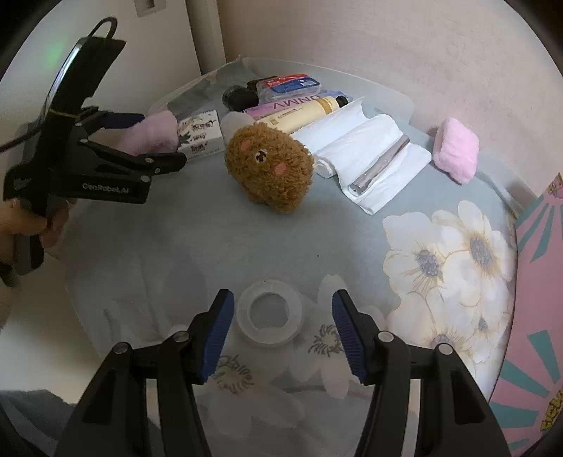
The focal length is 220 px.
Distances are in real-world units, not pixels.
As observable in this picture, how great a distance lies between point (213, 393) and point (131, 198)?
5.01 inches

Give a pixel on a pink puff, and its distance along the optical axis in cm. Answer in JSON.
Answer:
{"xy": [151, 132], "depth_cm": 15.8}

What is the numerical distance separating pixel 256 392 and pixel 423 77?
1.103 ft

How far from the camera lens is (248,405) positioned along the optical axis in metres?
0.098

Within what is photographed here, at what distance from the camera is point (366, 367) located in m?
0.063

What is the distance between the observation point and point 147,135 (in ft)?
0.512

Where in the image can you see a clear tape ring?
(269,315)

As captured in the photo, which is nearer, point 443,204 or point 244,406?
point 244,406

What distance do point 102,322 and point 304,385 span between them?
15.5 cm

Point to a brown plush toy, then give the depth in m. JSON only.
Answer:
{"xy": [269, 167], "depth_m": 0.127}

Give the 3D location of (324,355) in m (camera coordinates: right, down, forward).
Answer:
(0.026, 0.070, 0.111)

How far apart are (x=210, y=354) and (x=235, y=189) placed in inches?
5.02

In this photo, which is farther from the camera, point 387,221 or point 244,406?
point 387,221

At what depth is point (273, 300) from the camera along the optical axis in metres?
0.129

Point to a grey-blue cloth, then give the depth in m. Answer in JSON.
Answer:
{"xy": [218, 243], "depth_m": 0.148}

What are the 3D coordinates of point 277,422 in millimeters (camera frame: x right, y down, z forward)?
(-1, 108, 92)

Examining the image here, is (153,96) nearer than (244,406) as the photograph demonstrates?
No

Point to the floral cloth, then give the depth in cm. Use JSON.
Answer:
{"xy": [197, 239], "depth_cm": 14.9}

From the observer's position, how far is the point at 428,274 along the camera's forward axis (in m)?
0.131

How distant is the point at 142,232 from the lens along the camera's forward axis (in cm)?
15.4

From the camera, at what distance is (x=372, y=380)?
0.201 feet

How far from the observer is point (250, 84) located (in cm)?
23.5
